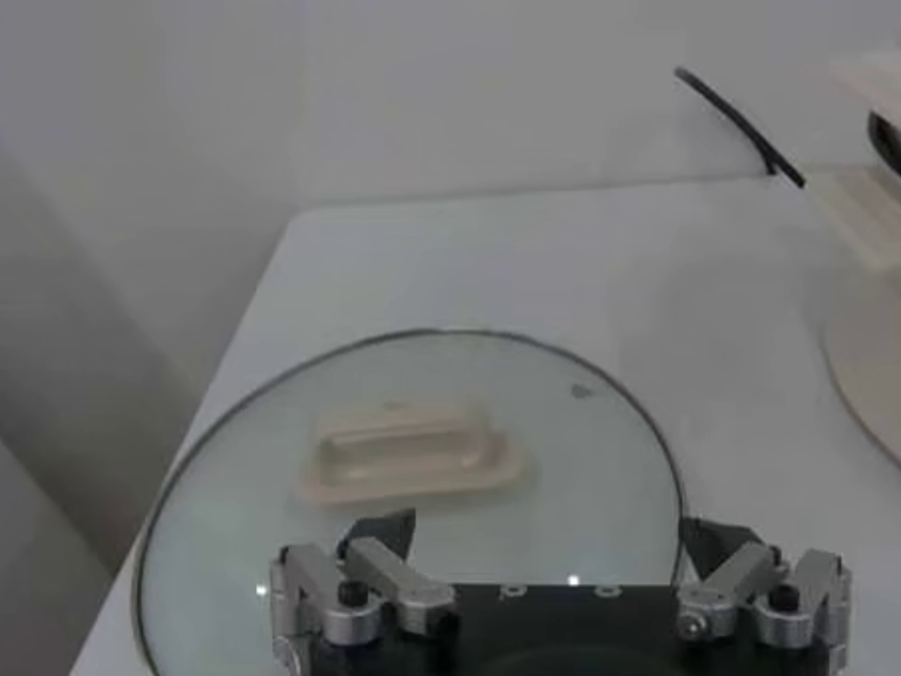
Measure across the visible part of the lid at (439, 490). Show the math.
True size ≈ 27.9 cm
Edge pixels: (134, 613), (642, 409)
Size in pixels = sqrt((642 - 134)^2 + (613 - 409)^2) = 547 px
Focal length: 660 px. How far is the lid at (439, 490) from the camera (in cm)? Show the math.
Depth = focal length * true size / size in pixels = 660 * 27.9 / 547 = 33.7 cm
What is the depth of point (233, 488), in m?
0.357
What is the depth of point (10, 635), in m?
0.589
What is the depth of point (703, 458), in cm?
35.9
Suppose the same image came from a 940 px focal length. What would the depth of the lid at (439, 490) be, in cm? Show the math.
Depth = focal length * true size / size in pixels = 940 * 27.9 / 547 = 47.9 cm
